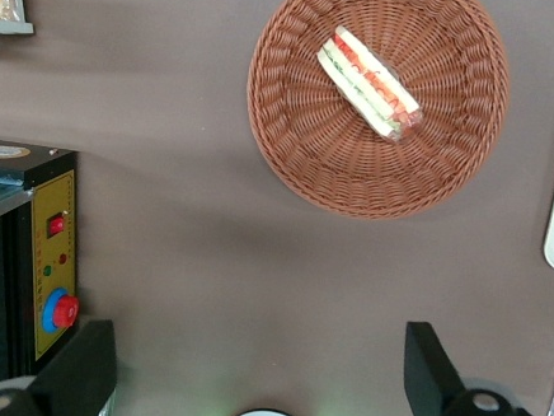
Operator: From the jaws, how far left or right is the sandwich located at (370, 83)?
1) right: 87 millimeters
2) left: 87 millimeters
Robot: 1) right: 87 millimeters
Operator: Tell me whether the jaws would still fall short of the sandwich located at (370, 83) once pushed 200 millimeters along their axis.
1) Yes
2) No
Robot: 1) Yes
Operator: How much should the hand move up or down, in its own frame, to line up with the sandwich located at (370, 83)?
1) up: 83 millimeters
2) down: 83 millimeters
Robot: 1) up: 83 millimeters
